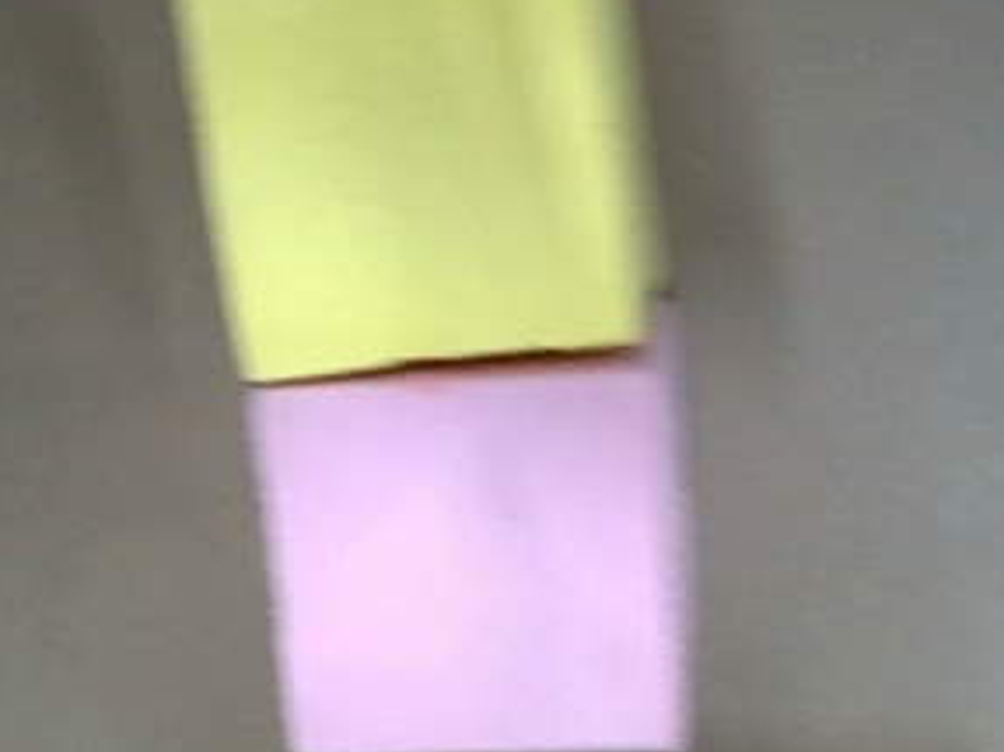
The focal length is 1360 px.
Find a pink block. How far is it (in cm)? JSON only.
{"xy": [474, 519], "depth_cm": 19.9}
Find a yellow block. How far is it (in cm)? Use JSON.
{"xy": [418, 99], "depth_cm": 19.1}
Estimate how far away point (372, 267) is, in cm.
19.6
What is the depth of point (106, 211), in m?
0.259
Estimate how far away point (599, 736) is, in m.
0.202
